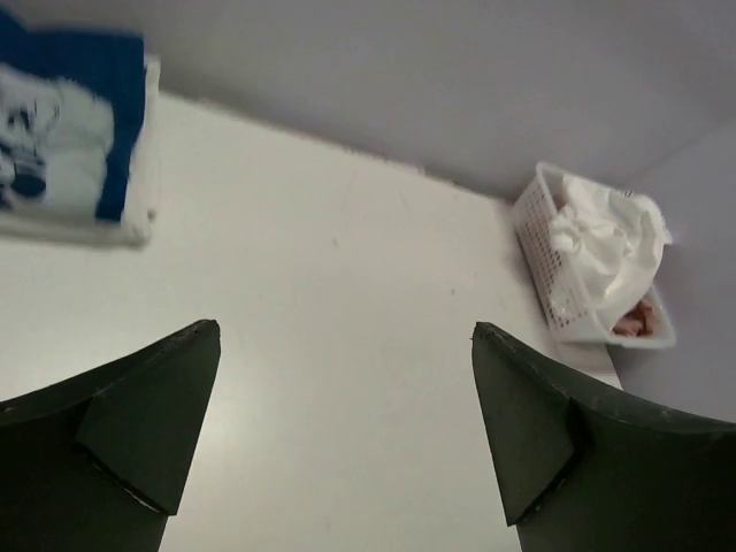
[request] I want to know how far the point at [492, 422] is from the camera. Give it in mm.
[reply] About 125 millimetres from the camera.
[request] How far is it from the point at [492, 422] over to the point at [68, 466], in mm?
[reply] It comes to 100 millimetres.
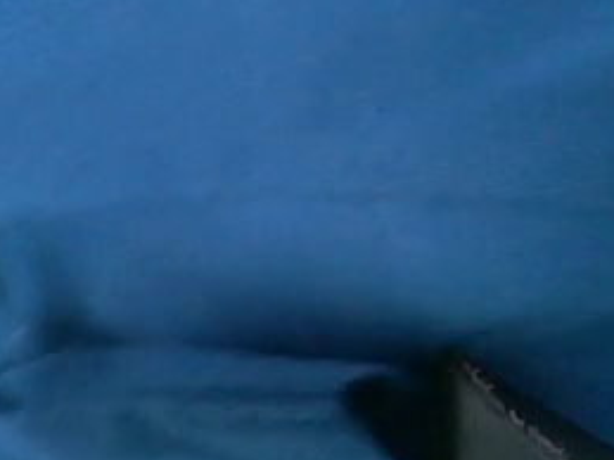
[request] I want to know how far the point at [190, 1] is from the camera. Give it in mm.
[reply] About 150 millimetres from the camera.
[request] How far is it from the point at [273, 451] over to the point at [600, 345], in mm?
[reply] It comes to 56 millimetres.
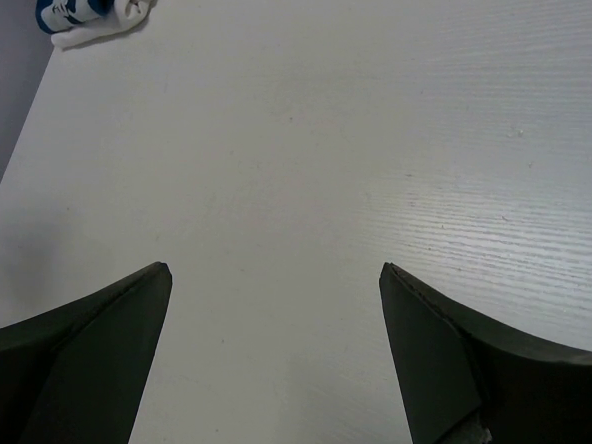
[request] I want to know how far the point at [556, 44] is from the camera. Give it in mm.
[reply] About 260 millimetres from the camera.
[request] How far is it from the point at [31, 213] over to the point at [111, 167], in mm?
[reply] It comes to 191 millimetres.
